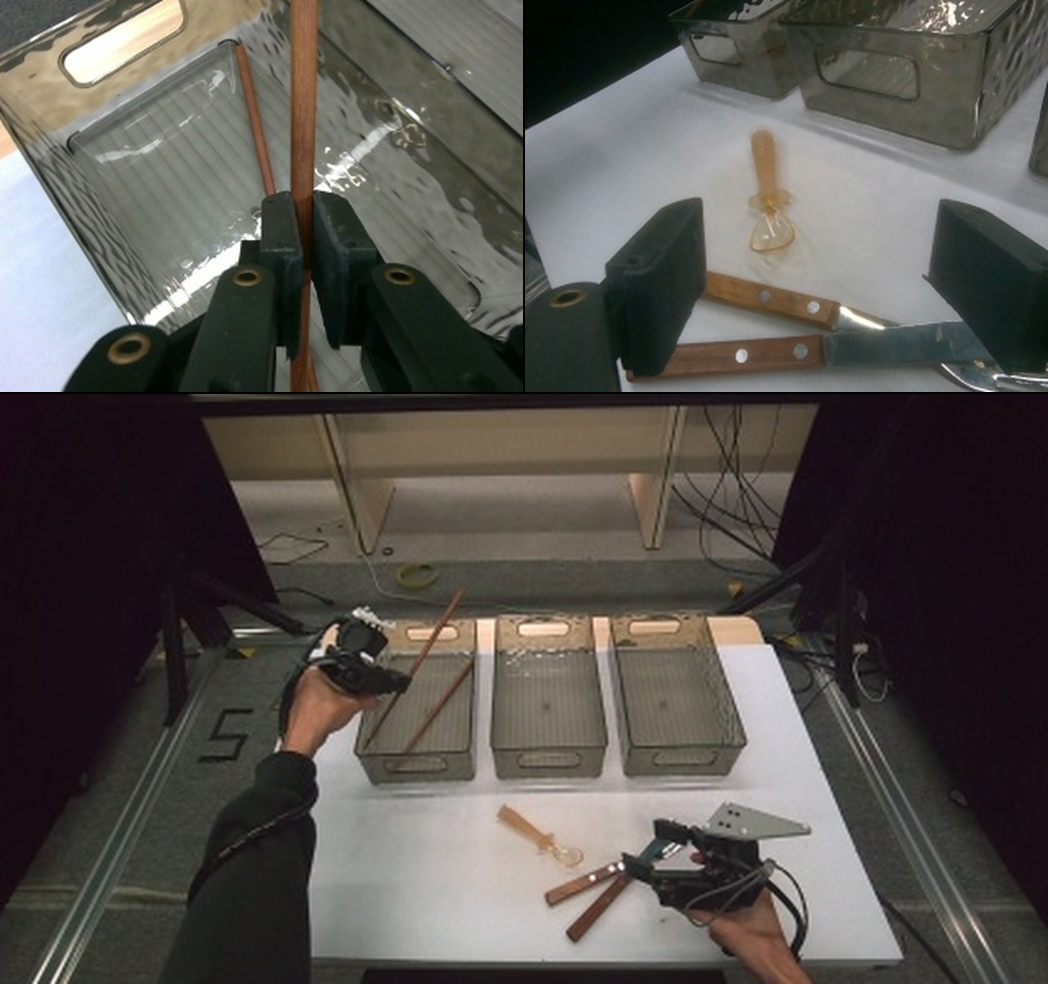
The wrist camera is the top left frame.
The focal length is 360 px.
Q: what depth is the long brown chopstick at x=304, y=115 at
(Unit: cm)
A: 8.4 cm
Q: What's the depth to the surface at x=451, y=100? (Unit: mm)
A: 178 mm
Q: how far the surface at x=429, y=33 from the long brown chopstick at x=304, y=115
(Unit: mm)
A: 251 mm
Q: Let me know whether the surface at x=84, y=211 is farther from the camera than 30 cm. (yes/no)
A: no
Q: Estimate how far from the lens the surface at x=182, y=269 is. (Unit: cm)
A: 21.9 cm
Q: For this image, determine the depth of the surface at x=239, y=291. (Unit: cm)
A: 6.5 cm
